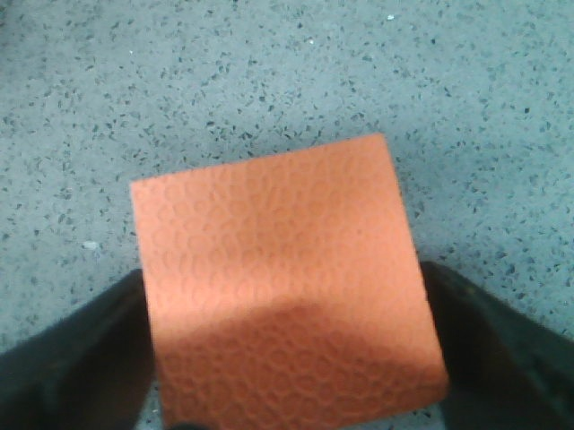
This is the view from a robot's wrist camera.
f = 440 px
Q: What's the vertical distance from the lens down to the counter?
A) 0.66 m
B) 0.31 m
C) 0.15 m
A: C
